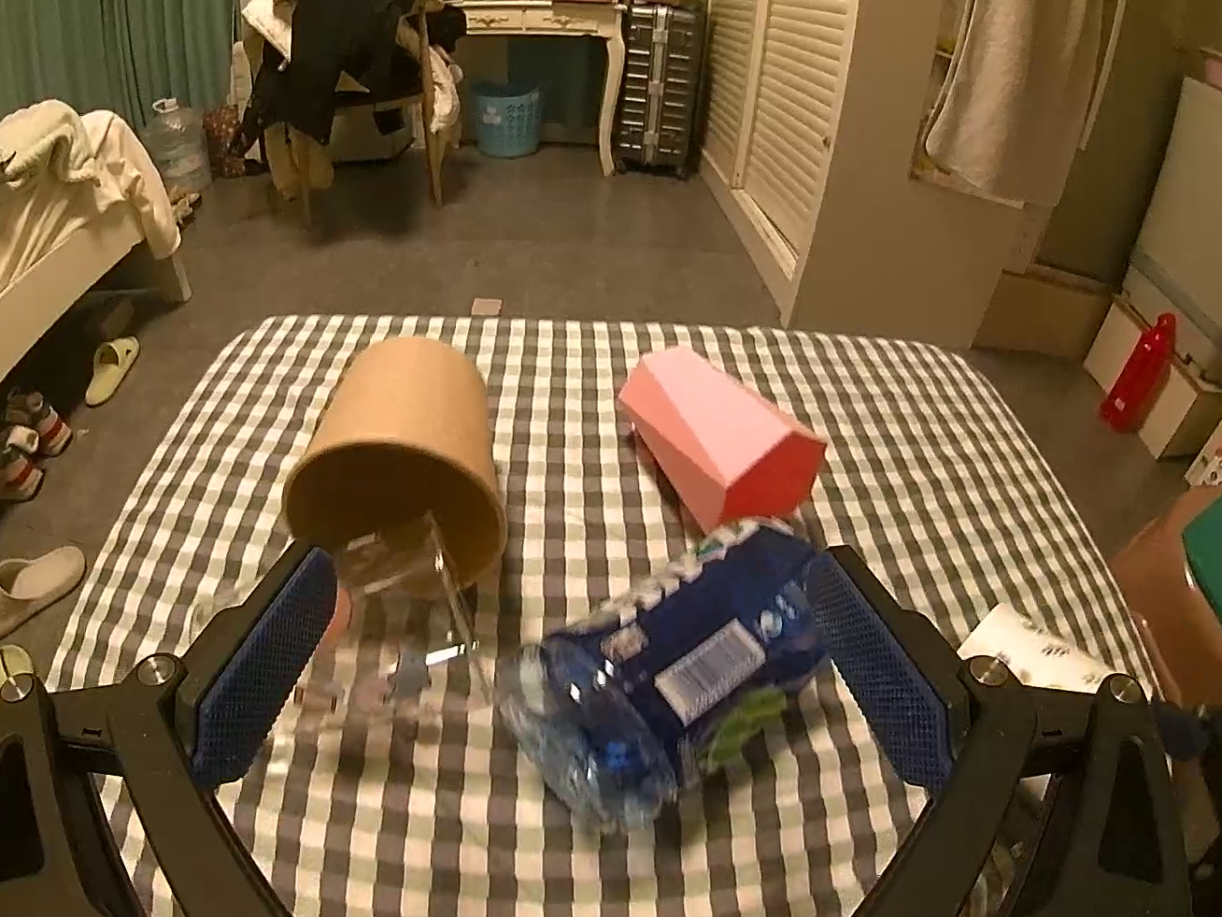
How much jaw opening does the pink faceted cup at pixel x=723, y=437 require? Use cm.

6.0

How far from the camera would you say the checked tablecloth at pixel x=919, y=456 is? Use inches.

12.4

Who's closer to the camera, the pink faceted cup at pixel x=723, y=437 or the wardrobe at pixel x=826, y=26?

pink faceted cup

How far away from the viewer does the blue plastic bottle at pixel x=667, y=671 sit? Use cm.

14.6

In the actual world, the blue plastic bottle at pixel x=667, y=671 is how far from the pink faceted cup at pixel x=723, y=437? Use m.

0.117

